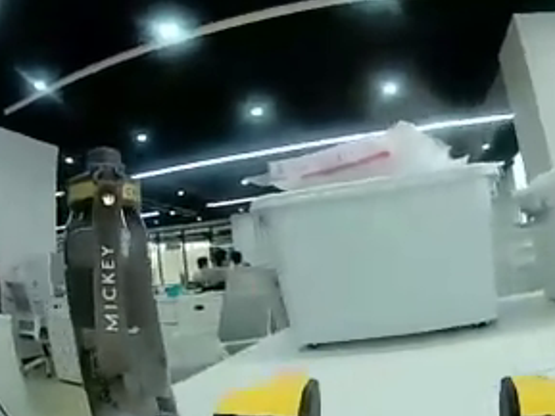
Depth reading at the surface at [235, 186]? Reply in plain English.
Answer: It's 6.08 meters away.
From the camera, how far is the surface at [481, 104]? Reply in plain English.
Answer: The camera is 4.41 meters from the surface at [481, 104].
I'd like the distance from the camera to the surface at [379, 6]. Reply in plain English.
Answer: 2.96 meters or so.
